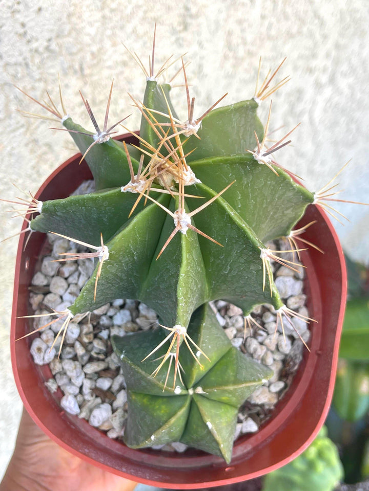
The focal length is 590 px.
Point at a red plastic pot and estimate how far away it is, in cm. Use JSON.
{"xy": [195, 463], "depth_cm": 24.8}
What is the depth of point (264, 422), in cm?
25.6
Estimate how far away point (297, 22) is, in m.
0.331
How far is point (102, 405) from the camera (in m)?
0.250
